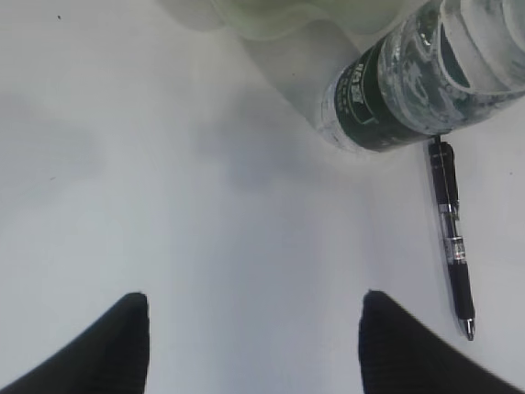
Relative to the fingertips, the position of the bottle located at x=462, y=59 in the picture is higher.
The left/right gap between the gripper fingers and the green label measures 59 millimeters to the right.
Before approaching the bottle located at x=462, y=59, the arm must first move 77 millimeters to the right and 63 millimeters up.
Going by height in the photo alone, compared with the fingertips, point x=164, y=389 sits lower.
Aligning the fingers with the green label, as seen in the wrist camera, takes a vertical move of 31 millimeters up.
